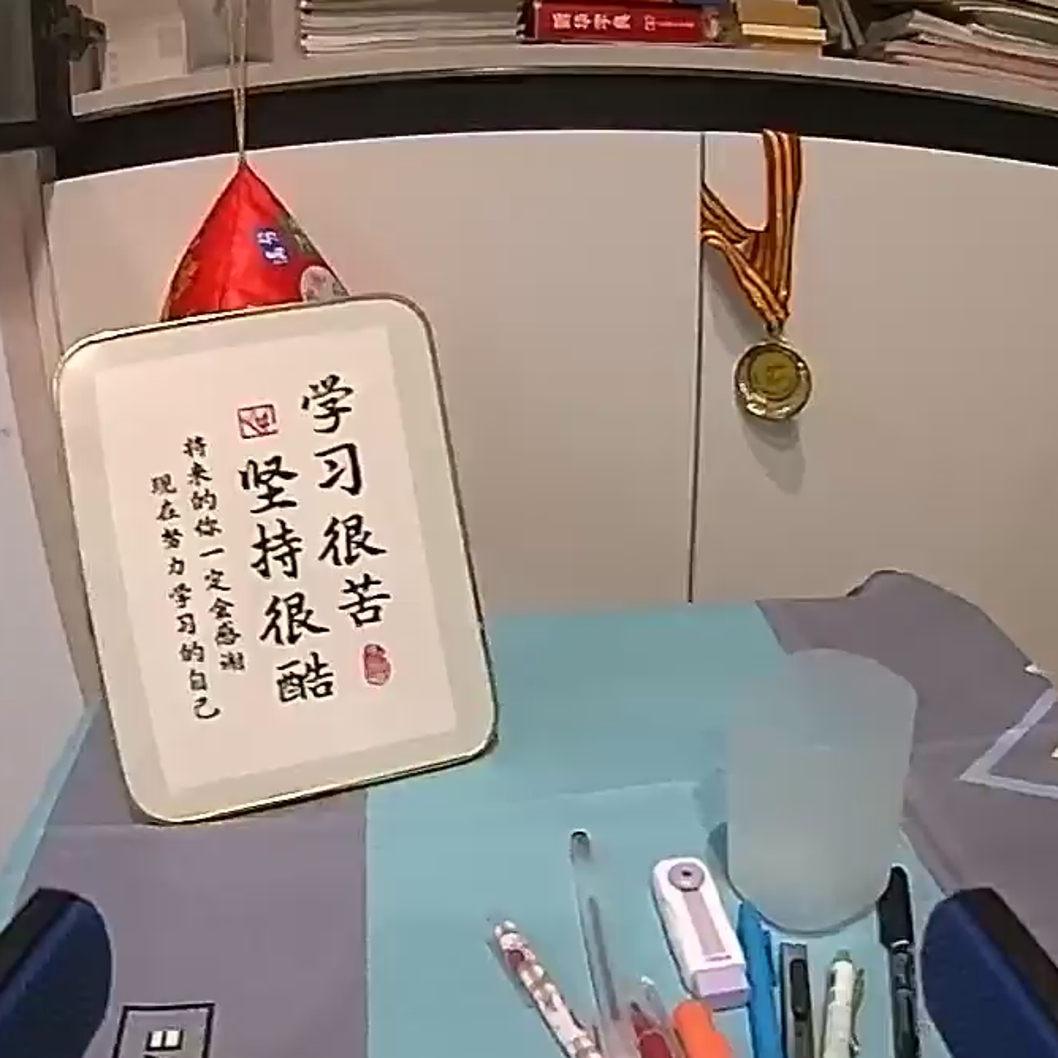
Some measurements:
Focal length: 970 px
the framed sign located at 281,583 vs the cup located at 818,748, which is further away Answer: The framed sign
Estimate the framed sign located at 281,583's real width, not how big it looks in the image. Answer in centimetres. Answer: Approx. 18.8 centimetres
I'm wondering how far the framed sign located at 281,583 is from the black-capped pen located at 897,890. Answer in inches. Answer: Approx. 12.5 inches
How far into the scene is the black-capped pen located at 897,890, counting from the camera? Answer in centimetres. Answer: Approx. 39.0 centimetres
